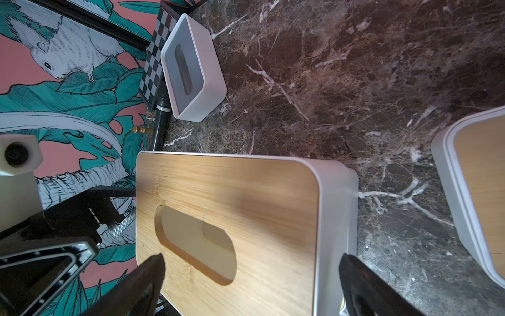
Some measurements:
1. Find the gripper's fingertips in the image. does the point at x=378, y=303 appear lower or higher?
The point at x=378, y=303 is lower in the image.
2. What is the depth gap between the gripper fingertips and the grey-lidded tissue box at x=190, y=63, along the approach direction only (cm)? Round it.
The grey-lidded tissue box at x=190, y=63: 36 cm.
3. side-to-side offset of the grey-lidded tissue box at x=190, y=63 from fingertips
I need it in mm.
About 129 mm to the left.
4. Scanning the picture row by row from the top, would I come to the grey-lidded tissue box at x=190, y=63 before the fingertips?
Yes.
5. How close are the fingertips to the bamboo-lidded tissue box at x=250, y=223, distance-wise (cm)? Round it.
2 cm.
